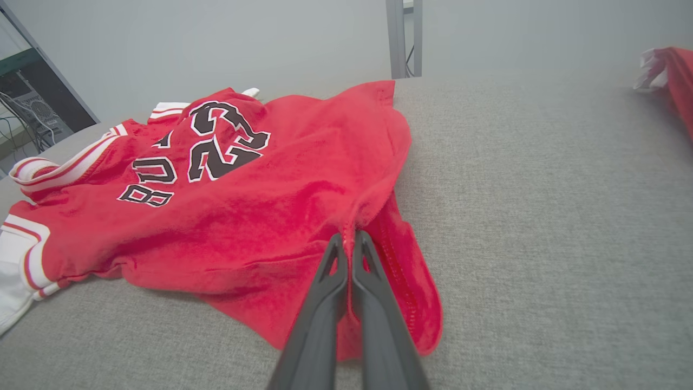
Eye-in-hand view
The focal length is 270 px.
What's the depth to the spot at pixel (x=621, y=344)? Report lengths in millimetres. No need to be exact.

About 107 mm from the camera.

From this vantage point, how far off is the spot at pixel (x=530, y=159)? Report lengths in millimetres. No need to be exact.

That's 188 mm.

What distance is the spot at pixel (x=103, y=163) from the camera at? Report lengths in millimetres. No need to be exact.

It's roughly 258 mm from the lens.

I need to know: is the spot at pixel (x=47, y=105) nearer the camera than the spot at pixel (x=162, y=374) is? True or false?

false

